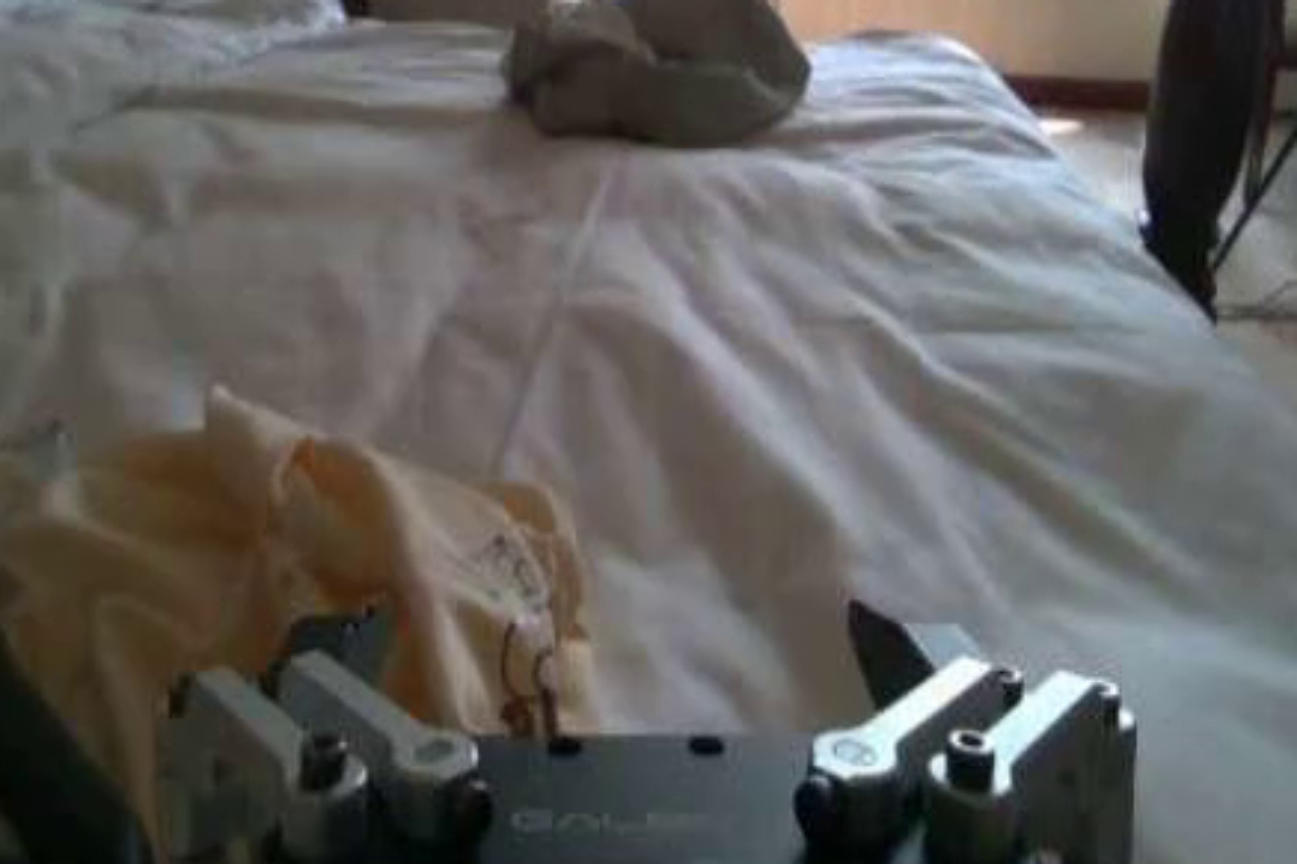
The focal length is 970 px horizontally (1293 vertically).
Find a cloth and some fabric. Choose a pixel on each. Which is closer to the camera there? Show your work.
Cloth: at (687, 66), depth: about 98.2 cm
Fabric: at (820, 363), depth: about 55.8 cm
Comparison: 55.8 < 98.2
Closer: fabric
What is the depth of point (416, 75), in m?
1.281
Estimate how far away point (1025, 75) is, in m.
4.177
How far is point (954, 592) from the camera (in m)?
0.390
